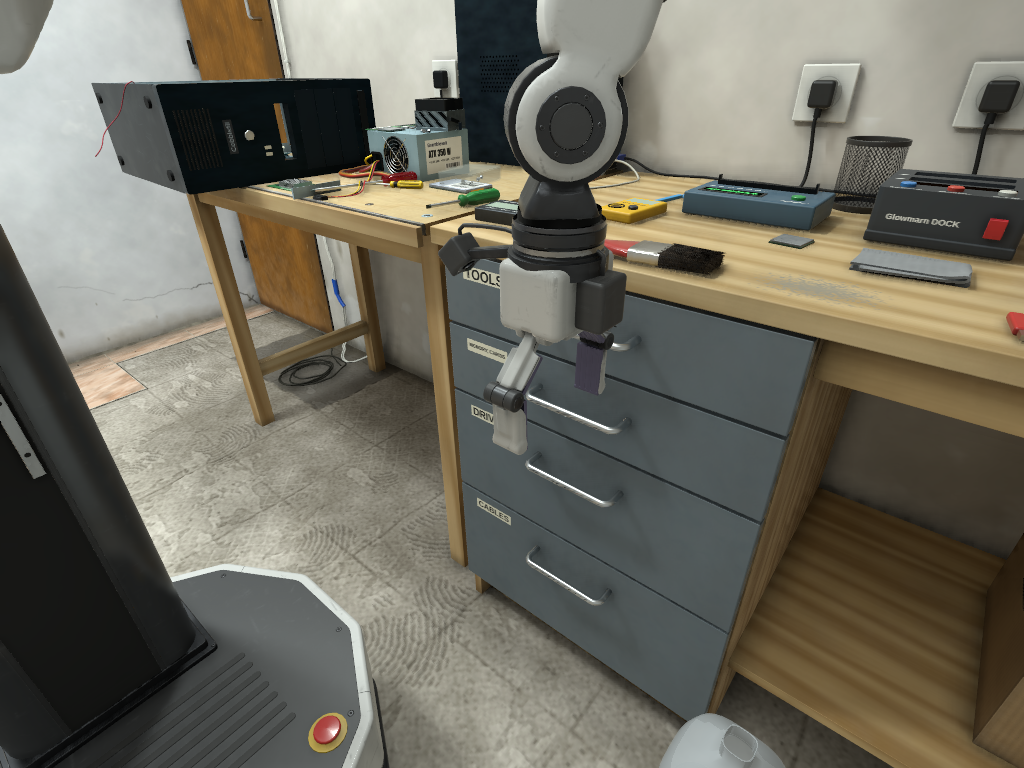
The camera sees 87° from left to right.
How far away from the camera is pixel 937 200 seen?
2.029 ft

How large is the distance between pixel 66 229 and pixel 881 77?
97.13 inches

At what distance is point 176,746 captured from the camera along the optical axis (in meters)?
0.674

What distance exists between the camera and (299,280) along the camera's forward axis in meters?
2.276

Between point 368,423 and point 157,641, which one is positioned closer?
point 157,641

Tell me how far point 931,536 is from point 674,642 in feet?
1.984

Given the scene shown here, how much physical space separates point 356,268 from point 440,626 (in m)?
1.204

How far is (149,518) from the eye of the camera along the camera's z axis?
1.376m

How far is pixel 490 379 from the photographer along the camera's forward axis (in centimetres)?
83.2

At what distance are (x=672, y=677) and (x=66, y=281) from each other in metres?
2.392

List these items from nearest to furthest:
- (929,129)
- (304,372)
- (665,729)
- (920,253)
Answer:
1. (920,253)
2. (929,129)
3. (665,729)
4. (304,372)

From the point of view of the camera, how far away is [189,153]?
3.203ft

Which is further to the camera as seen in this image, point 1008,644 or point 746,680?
point 746,680

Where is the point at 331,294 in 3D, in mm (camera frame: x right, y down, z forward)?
(-717, -355, 2161)

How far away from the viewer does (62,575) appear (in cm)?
60.5

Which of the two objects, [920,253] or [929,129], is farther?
[929,129]

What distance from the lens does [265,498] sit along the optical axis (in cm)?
143.7

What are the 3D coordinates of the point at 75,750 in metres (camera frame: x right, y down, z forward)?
(-0.537, 0.451, 0.669)

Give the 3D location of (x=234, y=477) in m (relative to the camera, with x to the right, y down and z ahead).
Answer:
(-0.770, 0.259, 1.510)

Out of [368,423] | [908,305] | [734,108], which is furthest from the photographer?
[368,423]

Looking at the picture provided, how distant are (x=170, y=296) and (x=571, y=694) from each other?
7.388 feet

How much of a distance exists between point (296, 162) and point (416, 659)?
3.345 feet

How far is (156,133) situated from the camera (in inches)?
39.05
